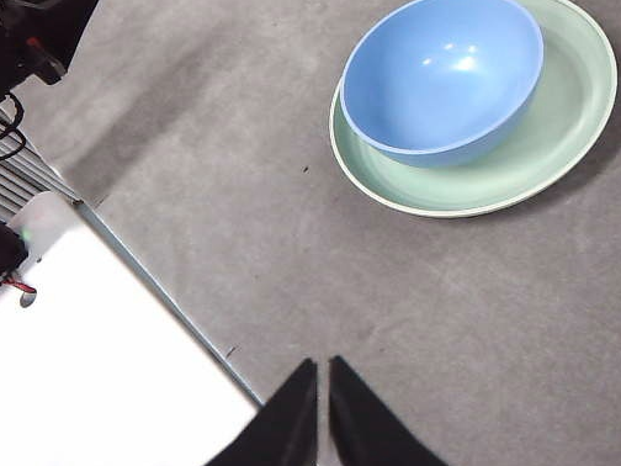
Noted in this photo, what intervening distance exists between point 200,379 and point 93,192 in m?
0.236

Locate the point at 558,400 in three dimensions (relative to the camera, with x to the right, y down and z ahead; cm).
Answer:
(14.0, 9.4, 31.0)

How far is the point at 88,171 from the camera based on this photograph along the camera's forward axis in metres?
0.556

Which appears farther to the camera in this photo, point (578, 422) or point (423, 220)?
point (423, 220)

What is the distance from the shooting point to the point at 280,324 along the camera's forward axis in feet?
1.313

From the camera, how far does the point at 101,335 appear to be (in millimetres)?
458

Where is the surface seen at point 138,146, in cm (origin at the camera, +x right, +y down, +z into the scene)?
(-16.7, -8.4, 54.6)

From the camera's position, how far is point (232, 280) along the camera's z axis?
0.434m

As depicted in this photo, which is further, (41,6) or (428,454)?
(41,6)

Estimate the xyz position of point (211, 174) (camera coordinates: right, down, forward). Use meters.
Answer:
(-0.087, -0.052, 0.492)

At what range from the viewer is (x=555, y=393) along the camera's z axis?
31.2 cm

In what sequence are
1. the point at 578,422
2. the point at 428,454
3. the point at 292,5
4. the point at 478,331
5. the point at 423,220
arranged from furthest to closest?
the point at 292,5 → the point at 423,220 → the point at 478,331 → the point at 578,422 → the point at 428,454

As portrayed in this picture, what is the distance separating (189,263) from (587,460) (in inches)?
12.29

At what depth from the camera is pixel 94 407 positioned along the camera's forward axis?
0.429m

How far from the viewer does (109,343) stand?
451mm

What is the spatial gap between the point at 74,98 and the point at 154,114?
127mm

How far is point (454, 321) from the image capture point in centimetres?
35.3

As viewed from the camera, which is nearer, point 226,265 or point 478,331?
point 478,331

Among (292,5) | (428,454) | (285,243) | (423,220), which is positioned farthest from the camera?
(292,5)

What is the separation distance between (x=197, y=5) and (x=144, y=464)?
1.520 ft

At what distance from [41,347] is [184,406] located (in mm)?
160

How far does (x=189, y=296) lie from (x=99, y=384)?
97mm

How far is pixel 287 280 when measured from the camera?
41.5 cm
